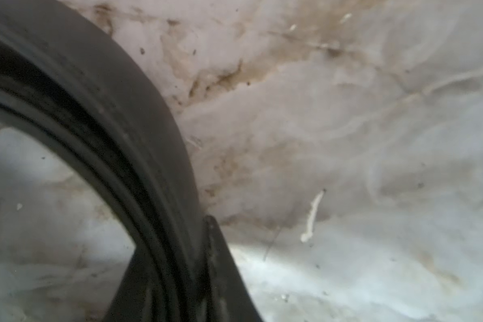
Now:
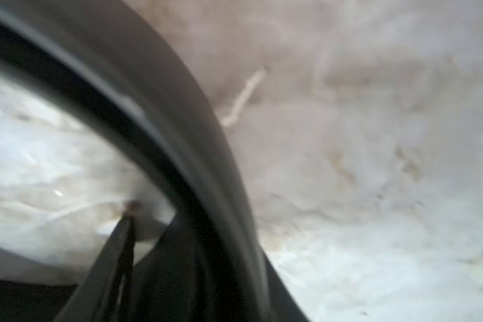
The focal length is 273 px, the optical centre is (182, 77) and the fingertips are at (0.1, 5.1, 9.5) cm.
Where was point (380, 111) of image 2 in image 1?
[450, 209]
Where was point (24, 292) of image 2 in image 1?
out of view
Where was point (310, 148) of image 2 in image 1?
[393, 252]
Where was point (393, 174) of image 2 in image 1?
out of view
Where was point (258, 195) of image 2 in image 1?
[359, 305]
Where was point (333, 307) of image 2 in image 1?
out of view
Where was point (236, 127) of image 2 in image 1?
[314, 241]
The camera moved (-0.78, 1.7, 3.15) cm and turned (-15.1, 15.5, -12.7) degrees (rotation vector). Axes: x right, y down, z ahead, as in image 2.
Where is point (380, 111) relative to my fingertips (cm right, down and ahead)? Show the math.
In image 1: (450, 209)
Lens distortion: small
Corrected for the turn = (450, 209) rotated by (15.1, -15.5, 12.7) degrees = (299, 149)
Parallax in x = 299 - 380 = -81 px
Pixels from centre = 299 - 182 = 117 px
Depth = (focal length · move right - pixels from centre · move ahead) / parallax = (273 · (-0.78) - 117 · 3.15) / (-81) = (-212.94 - 368.55) / (-81) = -581.49 / (-81) = 7.2 cm
Right of the camera = (x - centre x) · depth / focal length = (380 - 182) · 7.2 / 273 = 5.2 cm
Down from the camera = (y - centre y) · depth / focal length = (111 - 77) · 7.2 / 273 = 0.9 cm
From the fingertips = (right, down, depth) - fingertips = (5.2, 0.9, 7.2) - (0.1, 5.1, 9.5) = (5.1, -4.2, -2.3) cm
Between the fingers? no
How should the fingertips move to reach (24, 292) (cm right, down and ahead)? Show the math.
In image 1: out of view, so can't triangulate
Estimated depth ≈ 10.8 cm
Right of the camera ≈ -6.3 cm
Down from the camera ≈ 8.0 cm
From the fingertips = (right, down, depth) - fingertips = (-6.3, 8.0, 10.8) - (0.1, 5.1, 9.5) = (-6.4, 2.9, 1.3) cm
Between the fingers? no
